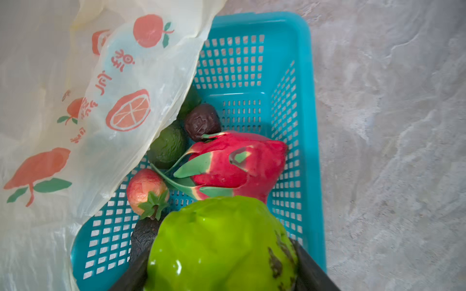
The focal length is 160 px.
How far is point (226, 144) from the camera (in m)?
0.186
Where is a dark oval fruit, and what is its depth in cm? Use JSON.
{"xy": [203, 120], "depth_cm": 23.2}
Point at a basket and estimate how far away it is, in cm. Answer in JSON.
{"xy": [254, 79], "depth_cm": 26.2}
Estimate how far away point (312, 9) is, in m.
0.309
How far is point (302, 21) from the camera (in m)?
0.185
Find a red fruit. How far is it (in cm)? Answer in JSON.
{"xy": [146, 181], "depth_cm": 20.1}
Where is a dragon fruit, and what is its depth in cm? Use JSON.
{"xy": [235, 165], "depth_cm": 16.9}
